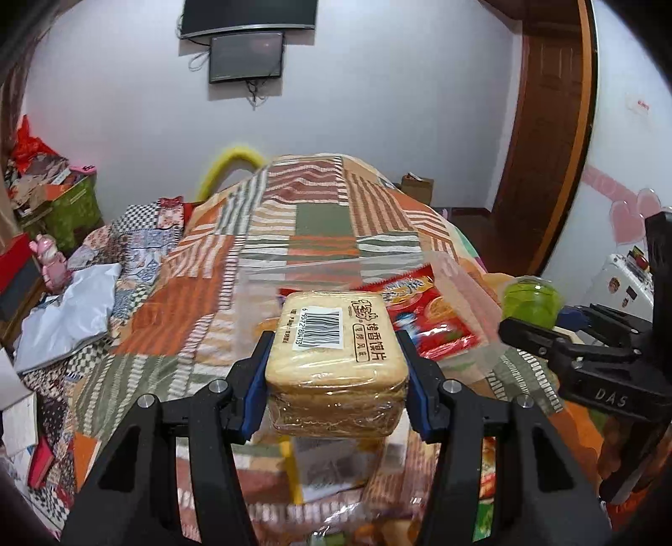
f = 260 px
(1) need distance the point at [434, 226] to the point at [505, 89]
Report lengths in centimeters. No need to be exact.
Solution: About 211 centimeters, straight-line.
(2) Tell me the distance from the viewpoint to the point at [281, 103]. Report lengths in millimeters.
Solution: 1217 millimeters or so.
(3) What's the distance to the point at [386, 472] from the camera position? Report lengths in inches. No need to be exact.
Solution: The point at [386, 472] sits about 5 inches away.
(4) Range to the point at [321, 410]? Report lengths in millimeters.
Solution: Estimated at 86 millimeters.
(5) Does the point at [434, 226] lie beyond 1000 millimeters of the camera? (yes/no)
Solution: no
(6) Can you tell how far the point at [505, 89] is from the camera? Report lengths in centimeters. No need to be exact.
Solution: Estimated at 143 centimeters.
